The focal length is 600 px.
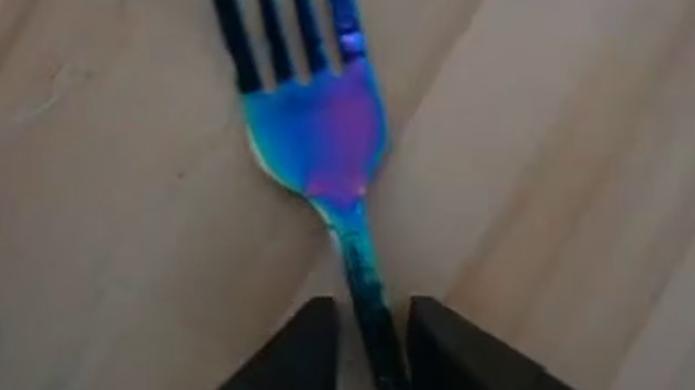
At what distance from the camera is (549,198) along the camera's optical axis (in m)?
0.102

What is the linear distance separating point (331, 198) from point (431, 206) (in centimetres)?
1.8

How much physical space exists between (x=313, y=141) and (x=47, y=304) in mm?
51

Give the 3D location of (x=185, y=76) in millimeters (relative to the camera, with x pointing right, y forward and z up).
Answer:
(-26, 97, 19)

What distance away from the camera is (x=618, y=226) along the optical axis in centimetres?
10.3

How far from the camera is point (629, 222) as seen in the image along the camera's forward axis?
0.103 meters

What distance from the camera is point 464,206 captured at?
10.1cm

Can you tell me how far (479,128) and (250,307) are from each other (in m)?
0.048

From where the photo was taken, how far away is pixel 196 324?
0.316 ft

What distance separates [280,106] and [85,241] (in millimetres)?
38

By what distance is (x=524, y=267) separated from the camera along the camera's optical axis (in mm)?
101

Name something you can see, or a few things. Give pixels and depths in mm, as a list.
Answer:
- blue fork (328, 119): 92 mm

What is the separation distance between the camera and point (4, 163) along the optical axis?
0.094 m

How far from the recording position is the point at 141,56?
0.096 meters

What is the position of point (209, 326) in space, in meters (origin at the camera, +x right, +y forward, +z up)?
(-0.023, 0.097, -0.022)
